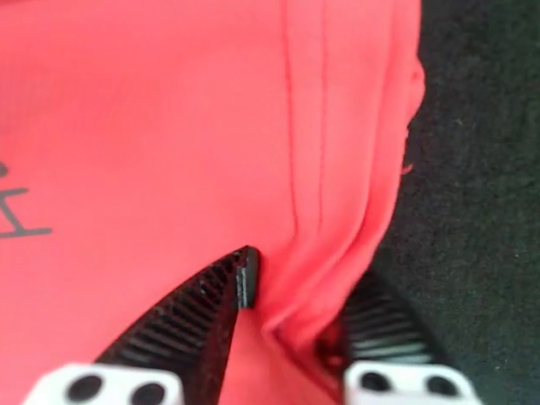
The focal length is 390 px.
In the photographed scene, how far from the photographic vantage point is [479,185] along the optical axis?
0.108 metres

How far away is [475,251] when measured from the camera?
11.8 cm

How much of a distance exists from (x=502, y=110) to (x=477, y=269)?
0.049 m

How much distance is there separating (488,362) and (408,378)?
0.260ft

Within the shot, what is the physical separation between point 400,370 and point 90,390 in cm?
6.2

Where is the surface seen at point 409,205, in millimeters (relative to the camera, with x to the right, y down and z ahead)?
(40, 1, 112)

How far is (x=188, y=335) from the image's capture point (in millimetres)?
92

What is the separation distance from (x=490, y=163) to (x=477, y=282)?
40mm

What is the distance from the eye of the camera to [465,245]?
117mm

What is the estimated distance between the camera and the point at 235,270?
11.6cm

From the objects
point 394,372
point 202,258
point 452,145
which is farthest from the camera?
point 202,258

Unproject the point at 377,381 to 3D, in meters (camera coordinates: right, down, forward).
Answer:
(0.022, 0.036, 0.081)

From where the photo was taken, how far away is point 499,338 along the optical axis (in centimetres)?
13.4

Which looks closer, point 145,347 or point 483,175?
point 145,347

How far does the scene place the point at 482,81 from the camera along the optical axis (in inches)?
3.78

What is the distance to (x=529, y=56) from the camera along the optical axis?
9.3 centimetres

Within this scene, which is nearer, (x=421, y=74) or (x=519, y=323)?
(x=421, y=74)

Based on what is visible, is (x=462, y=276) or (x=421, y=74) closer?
(x=421, y=74)

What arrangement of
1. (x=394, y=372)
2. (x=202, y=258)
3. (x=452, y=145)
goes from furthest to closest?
(x=202, y=258), (x=452, y=145), (x=394, y=372)

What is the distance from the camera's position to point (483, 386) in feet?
0.475

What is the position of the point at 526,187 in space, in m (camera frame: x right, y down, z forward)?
(0.070, -0.004, 0.108)

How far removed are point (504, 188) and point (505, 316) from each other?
0.048 metres

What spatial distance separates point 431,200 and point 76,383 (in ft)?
0.319
